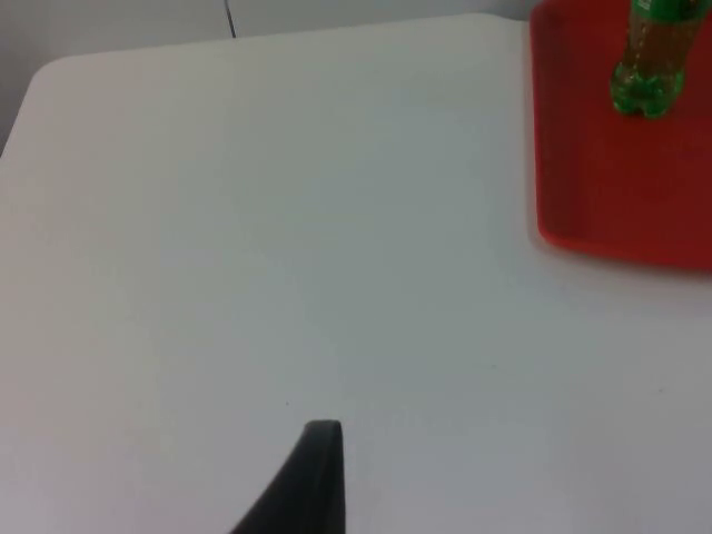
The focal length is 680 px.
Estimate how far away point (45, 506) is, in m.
0.417
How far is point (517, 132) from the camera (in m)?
0.609
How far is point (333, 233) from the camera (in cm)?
54.7
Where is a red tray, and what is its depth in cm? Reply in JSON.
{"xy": [624, 183], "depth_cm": 55.7}
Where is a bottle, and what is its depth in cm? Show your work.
Location: (649, 77)
Edges: (626, 46), (684, 62)
Size in pixels = √((684 − 626)² + (62 − 46)²) = 60 px
True size ≈ 4.9 cm
Distance = focal length × true size / size in pixels = 680 × 4.9 / 60 = 55.5 cm
